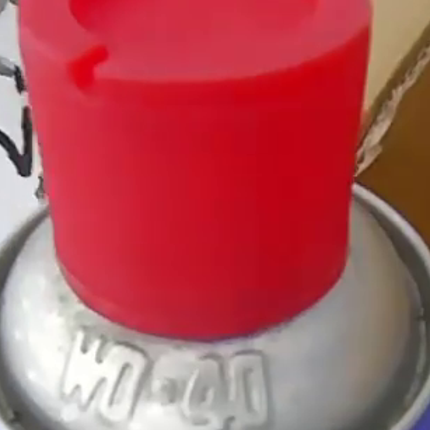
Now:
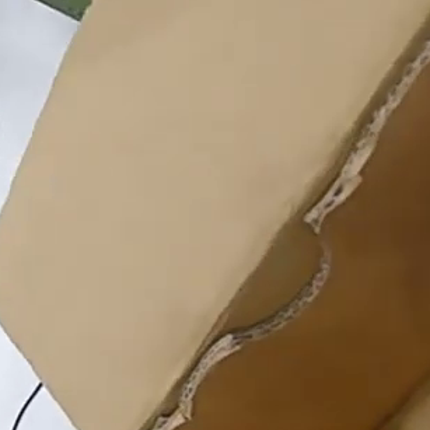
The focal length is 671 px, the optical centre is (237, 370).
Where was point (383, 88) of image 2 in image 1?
[400, 71]
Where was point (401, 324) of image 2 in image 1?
hidden
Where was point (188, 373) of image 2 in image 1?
hidden
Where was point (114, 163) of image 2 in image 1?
hidden
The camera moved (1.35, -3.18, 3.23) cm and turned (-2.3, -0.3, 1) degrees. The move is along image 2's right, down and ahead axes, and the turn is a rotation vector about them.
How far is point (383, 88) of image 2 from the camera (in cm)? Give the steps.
In image 1: (400, 71)
Lens distortion: too large to triangulate
Depth by eye ≈ 18.7 cm
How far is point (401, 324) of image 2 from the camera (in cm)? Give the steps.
In image 1: hidden, so can't triangulate
Depth by eye ≈ 28.1 cm
